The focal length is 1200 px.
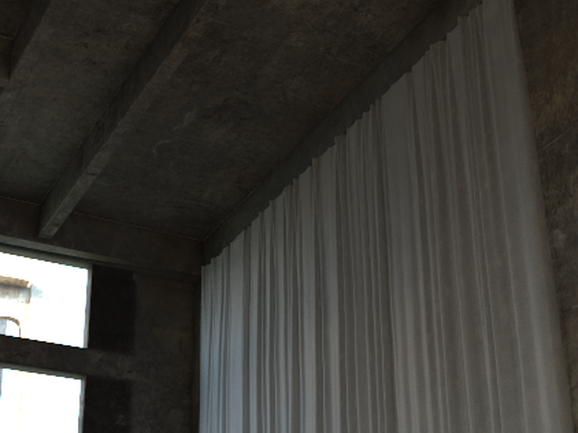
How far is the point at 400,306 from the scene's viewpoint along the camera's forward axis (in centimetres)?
1264

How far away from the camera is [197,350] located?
59.3 ft

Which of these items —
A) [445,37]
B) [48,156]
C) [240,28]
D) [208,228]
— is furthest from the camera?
[208,228]

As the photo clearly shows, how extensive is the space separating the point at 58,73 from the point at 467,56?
17.1ft

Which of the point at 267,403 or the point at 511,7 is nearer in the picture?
the point at 511,7

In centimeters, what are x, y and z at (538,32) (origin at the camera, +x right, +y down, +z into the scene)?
(243, -178, 1175)

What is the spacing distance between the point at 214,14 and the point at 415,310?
3.77 meters

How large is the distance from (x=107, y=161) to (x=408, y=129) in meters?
4.31

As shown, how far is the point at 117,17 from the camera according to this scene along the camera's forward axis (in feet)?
45.6

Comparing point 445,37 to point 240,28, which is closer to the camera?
point 445,37

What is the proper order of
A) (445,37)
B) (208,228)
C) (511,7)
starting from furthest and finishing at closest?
1. (208,228)
2. (445,37)
3. (511,7)

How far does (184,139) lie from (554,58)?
6.17 meters

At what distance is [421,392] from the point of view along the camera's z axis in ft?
39.1

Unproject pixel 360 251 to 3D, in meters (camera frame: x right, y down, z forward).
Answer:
(0.82, 0.40, 13.75)

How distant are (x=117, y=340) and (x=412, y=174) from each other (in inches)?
257

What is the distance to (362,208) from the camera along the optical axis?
546 inches

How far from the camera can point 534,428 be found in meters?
10.1

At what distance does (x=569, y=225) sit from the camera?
34.9 feet

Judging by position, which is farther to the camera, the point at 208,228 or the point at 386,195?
the point at 208,228

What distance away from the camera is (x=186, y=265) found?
60.7ft

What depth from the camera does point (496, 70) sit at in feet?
39.2

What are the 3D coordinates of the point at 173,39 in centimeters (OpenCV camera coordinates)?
(-127, -194, 1356)

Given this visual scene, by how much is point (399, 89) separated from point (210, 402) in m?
5.58
